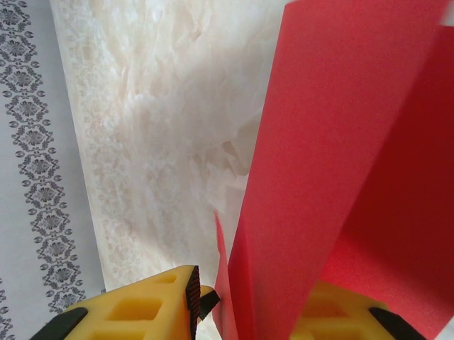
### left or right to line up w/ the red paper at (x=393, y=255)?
Right

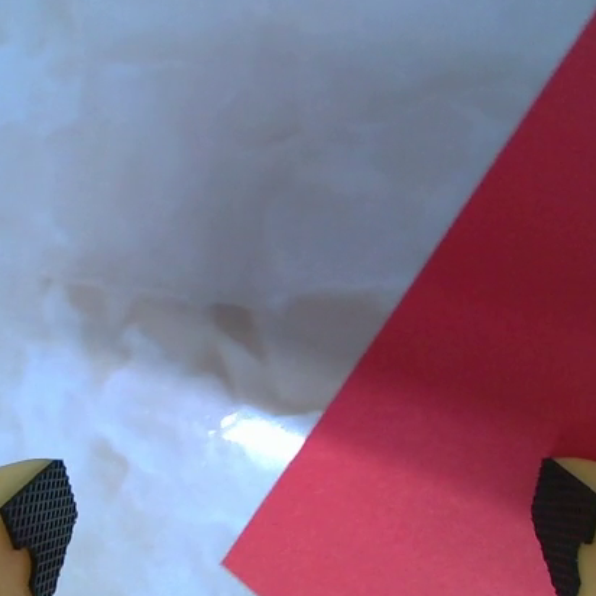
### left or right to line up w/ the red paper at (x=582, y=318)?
Right

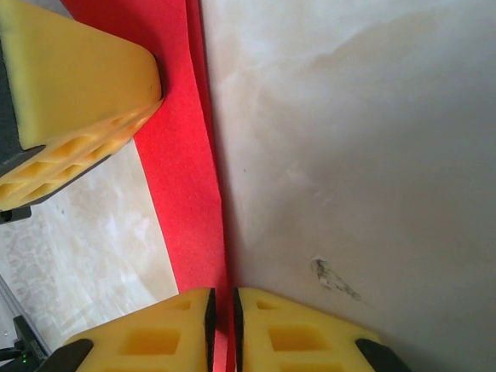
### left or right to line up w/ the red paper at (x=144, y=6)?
Left

